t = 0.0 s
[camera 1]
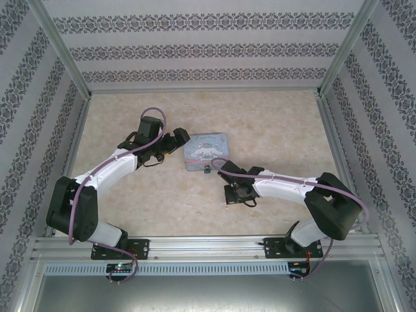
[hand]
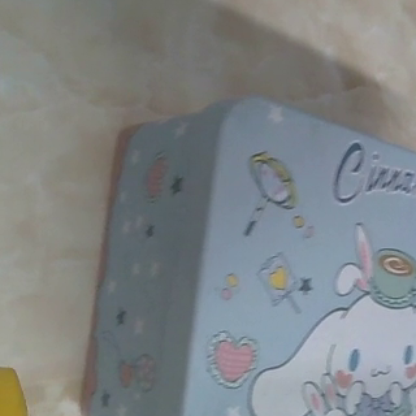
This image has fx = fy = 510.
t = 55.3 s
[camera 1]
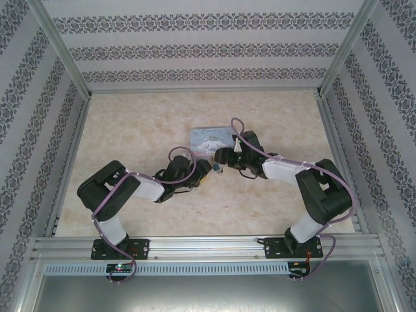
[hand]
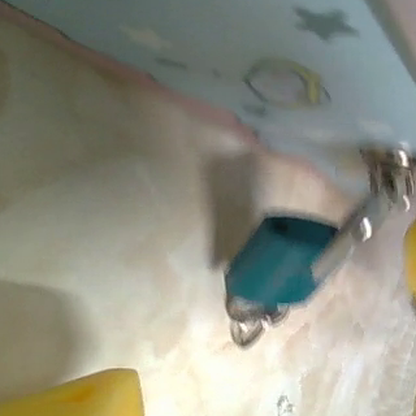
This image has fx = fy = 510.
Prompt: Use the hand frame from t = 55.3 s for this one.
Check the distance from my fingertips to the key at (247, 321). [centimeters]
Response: The fingertips are 5.9 centimeters from the key at (247, 321).

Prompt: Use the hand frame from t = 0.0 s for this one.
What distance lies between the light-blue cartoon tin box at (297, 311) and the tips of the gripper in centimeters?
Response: Around 7.5 centimeters, I'd say.

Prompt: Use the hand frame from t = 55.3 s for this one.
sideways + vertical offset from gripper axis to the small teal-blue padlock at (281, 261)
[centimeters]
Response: 0.0 centimeters to the right and 0.9 centimeters up, roughly.

